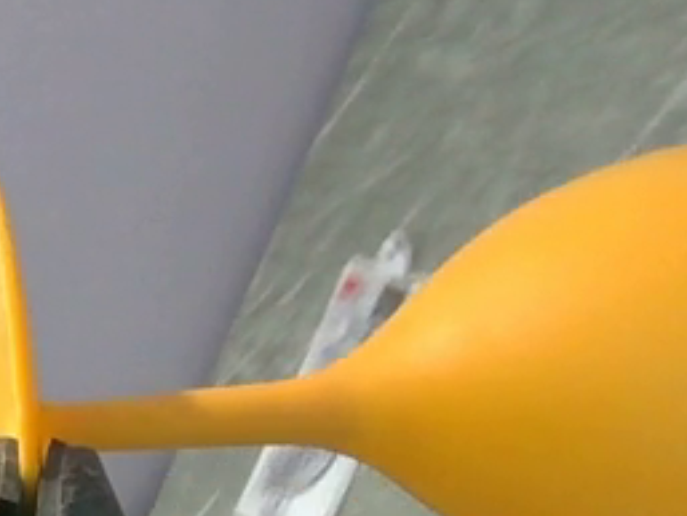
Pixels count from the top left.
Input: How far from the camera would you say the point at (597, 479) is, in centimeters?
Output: I'd estimate 17.0 centimeters.
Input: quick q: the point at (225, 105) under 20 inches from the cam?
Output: No
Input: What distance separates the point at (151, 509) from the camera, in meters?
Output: I'd say 0.799 meters.
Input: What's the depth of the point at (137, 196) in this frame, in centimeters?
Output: It's about 76.8 centimeters away.
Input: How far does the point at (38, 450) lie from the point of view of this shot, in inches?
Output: Looks like 5.2 inches.
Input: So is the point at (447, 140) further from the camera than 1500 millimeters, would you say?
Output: No
